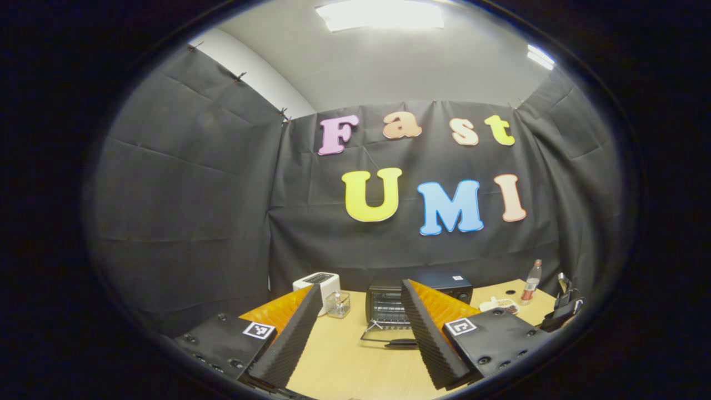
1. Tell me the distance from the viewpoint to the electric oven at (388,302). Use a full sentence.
The electric oven at (388,302) is at a depth of 579 millimeters.
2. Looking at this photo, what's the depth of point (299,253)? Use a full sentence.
Along the camera's viewing axis, point (299,253) is 1038 millimeters out.
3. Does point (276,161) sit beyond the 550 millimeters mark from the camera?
Yes.
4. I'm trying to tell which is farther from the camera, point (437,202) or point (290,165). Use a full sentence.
For point (437,202) versus point (290,165), the deeper object is point (290,165).
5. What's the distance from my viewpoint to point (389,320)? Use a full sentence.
The camera is separated from point (389,320) by 522 millimeters.
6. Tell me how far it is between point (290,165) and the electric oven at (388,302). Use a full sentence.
distance from point (290,165) to the electric oven at (388,302) is roughly 1149 millimeters
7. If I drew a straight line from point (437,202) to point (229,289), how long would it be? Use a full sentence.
Going straight from point (437,202) to point (229,289) covers 1293 millimeters.
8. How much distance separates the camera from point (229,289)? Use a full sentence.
From the viewpoint of this photo, point (229,289) is 679 millimeters away.
